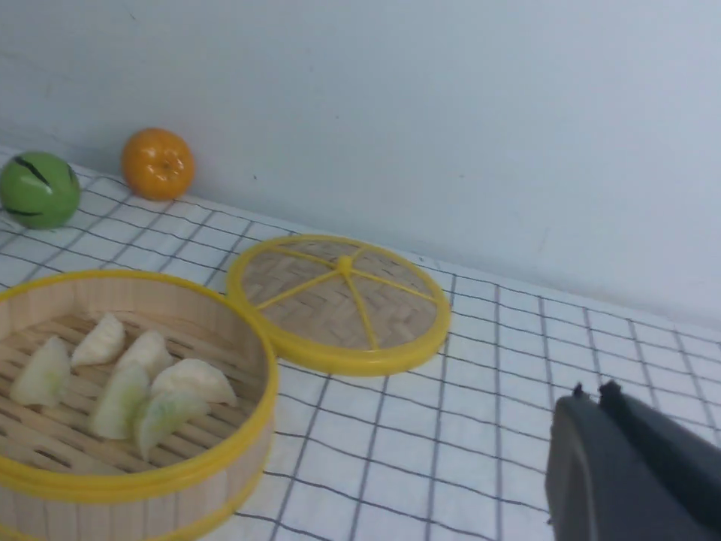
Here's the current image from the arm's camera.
(1) How much larger is the depth of the spot at (86, 110) than that of the spot at (74, 497)?
A: 0.47 metres
B: 1.91 metres
C: 0.94 metres
Solution: A
(2) How much larger is the depth of the spot at (58, 266) than that of the spot at (10, 394)?
A: 0.14 metres
B: 0.20 metres
C: 0.10 metres
D: 0.07 metres
Solution: B
(3) How much larger is the depth of the spot at (686, 374) than that of the spot at (650, 518)?
A: 0.38 metres
B: 0.64 metres
Solution: B
(4) Can you tell how far the spot at (491, 98) is from the camera?
A: 0.42 metres
B: 0.24 metres
C: 0.74 metres
Solution: C
(5) Estimate, in the real 3D scene, the distance from the spot at (58, 266) to the spot at (491, 98).
A: 0.48 metres
B: 0.29 metres
C: 0.79 metres
Solution: A
